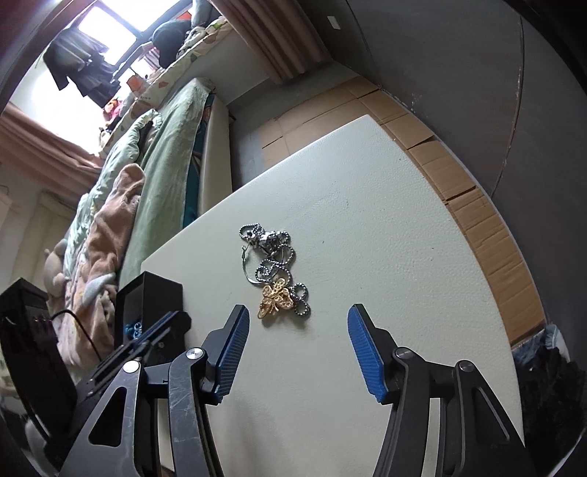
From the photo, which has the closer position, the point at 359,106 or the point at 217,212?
the point at 217,212

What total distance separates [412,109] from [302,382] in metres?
0.957

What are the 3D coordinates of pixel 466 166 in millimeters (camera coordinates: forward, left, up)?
(531, -540, 276)

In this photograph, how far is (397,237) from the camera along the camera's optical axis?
158 mm

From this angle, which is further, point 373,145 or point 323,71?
point 323,71

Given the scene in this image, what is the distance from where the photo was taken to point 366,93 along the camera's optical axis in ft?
2.825

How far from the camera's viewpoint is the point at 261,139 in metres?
1.093

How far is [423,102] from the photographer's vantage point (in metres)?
0.566

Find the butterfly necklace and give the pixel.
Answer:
(275, 298)

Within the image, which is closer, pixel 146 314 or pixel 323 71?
pixel 146 314

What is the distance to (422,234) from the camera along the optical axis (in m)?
0.148

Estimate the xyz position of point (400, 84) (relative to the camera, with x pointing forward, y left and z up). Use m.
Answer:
(0.629, -0.399, 0.652)

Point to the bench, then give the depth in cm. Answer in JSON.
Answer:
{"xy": [366, 238], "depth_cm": 17.1}

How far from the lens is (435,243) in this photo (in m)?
0.141

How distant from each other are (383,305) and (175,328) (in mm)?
158

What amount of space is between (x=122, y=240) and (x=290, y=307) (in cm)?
48.3

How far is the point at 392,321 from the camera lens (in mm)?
140

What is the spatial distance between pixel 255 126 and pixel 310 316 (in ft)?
4.289

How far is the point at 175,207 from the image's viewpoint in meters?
0.511
